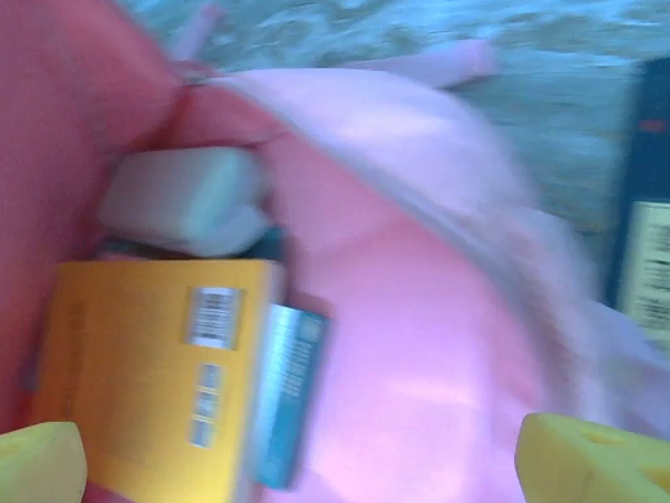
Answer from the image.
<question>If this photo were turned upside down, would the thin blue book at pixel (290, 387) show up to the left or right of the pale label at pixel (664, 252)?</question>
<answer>Right</answer>
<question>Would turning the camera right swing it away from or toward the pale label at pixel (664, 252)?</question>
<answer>Toward</answer>
